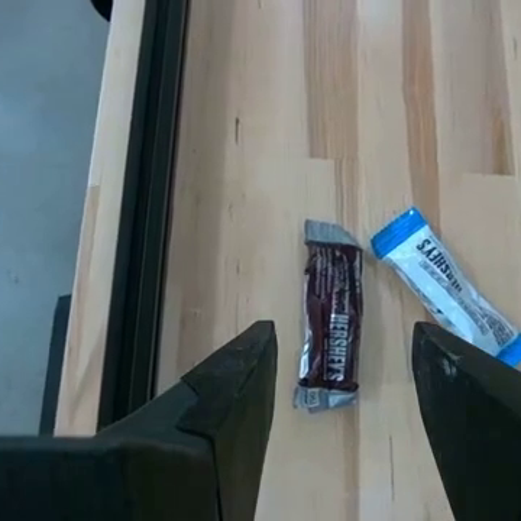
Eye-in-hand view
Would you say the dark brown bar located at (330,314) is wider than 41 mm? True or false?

false

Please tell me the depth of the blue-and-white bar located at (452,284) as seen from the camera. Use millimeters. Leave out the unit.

221

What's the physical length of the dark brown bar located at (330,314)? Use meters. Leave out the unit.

0.089

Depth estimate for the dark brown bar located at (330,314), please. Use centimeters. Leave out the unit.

22.0

